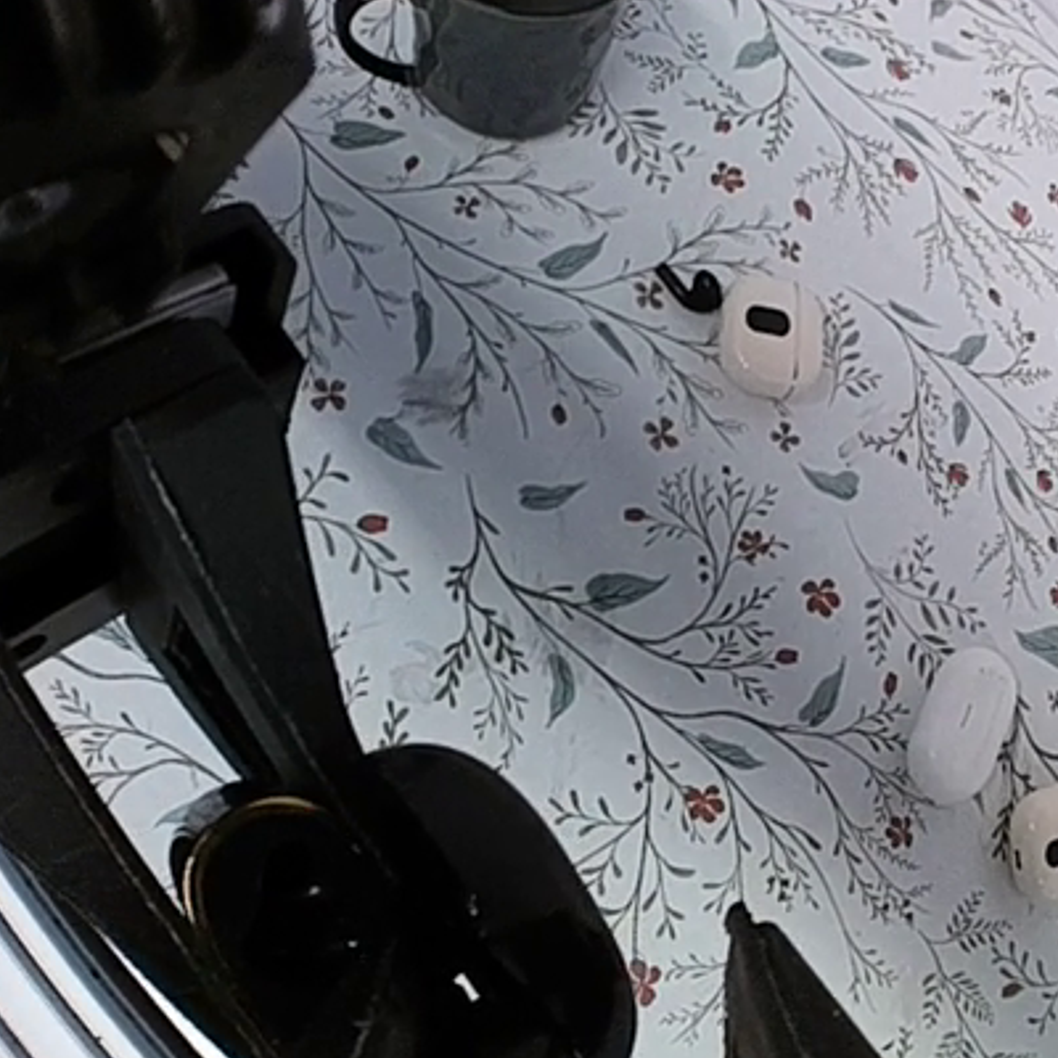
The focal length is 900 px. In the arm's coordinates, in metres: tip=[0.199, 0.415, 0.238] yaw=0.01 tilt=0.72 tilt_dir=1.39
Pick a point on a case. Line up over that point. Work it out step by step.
Case: at (466, 961)
Where the gripper would land: (573, 967)
Gap right in the picture ≈ -0.012 m
Gap up in the picture ≈ 0.000 m
Picture right, in the arm's axes = (cos(yaw), sin(yaw)) = (cos(0.01), sin(0.01)) = (1.000, 0.010)
Picture up, in the arm's axes = (-sin(yaw), cos(yaw)) = (-0.010, 1.000)
Move = gap right × picture right + gap up × picture up = -0.012 × (1.000, 0.010) + 0.000 × (-0.010, 1.000) = (-0.012, 0.000) m
Target = tip + move = (0.199, 0.415) + (-0.012, 0.000) = (0.187, 0.415) m
Length of the move = √((-0.012)² + 0.000²) = 0.012 m
Lined up to begin with (within 0.02 m)? 0.012 < 0.02, so yes
